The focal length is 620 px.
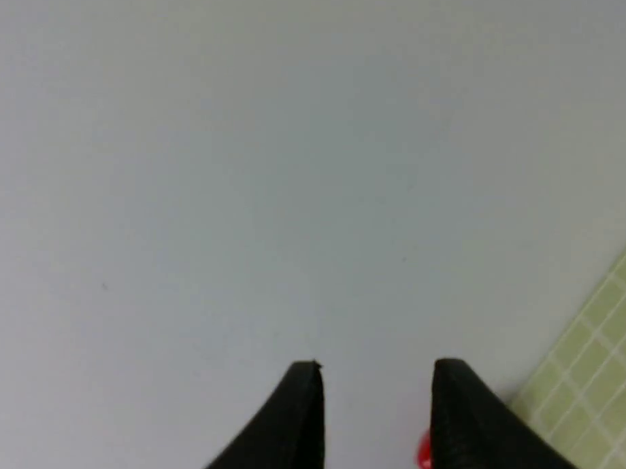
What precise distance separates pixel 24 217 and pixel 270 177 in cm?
22.0

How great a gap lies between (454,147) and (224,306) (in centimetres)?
25.8

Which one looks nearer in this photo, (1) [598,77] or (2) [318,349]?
(1) [598,77]

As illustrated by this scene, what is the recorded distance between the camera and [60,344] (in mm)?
607

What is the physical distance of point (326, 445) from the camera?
0.62m

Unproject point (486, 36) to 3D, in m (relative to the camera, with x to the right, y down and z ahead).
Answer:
(0.143, -0.164, 0.507)

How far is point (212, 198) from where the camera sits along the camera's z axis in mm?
559

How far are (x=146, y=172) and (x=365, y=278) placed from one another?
216 mm

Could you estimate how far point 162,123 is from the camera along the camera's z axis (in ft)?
1.76

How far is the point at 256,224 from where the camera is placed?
1.847ft

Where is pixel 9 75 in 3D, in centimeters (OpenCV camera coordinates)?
(-24.3, -12.8, 51.8)

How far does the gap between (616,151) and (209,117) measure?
0.35 metres

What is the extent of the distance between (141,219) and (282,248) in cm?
12.8

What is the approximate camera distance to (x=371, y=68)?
52.0 cm

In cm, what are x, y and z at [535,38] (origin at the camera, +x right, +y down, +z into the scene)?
(18.4, -16.3, 50.5)

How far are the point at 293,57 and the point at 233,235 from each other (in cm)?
16.6

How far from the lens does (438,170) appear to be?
539mm

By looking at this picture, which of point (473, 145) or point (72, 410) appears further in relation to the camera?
point (72, 410)

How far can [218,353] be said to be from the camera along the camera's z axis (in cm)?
60.1

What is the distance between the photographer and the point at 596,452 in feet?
1.41

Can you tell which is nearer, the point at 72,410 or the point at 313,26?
the point at 313,26
